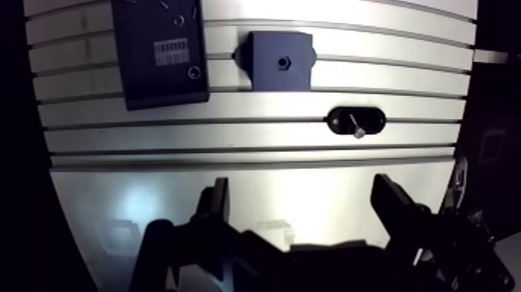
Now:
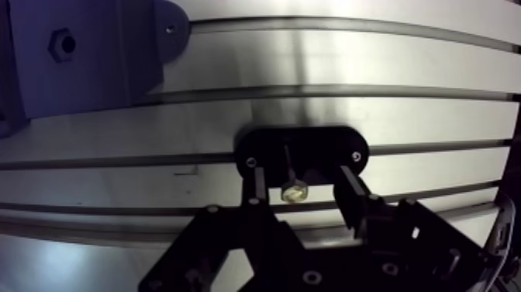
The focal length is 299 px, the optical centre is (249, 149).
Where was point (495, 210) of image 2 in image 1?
[453, 160]
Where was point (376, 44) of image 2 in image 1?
[394, 71]
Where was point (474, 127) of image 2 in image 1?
[440, 112]
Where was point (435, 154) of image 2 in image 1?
[419, 124]
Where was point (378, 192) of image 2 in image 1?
[389, 142]
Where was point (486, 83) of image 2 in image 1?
[447, 90]
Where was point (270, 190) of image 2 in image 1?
[342, 135]
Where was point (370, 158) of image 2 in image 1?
[387, 123]
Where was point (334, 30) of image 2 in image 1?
[377, 64]
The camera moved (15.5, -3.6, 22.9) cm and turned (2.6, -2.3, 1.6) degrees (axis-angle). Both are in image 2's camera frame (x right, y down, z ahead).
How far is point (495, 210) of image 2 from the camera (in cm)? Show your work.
In image 1: (453, 160)
Lens distortion: too large to triangulate
Depth ≈ 24.8 cm
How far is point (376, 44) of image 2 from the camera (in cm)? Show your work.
In image 1: (394, 71)
Lens distortion: too large to triangulate
Depth ≈ 19.6 cm
